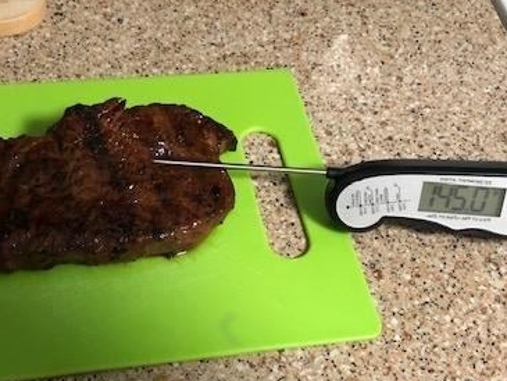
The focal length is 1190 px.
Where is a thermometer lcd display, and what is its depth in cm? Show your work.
Location: (461, 199)
Opposite edges: (420, 196), (503, 202)
Apparent size = √((503 - 420)² + (202 - 196)²) = 83 px
Actual size ≈ 4.2 cm
Distance from the camera = focal length · actual size / apparent size = 1190 · 4.2 / 83 = 60.2 cm
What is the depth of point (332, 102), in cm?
68.4
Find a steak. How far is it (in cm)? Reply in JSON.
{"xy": [50, 191], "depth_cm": 59.5}
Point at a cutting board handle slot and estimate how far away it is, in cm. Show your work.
Location: (275, 198)
Opposite edges: (256, 132), (293, 257)
Apparent size = √((293 - 256)² + (257 - 132)²) = 130 px
Actual size ≈ 6.9 cm
Distance from the camera = focal length · actual size / apparent size = 1190 · 6.9 / 130 = 63.2 cm
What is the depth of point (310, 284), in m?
0.596
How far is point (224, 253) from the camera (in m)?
0.602
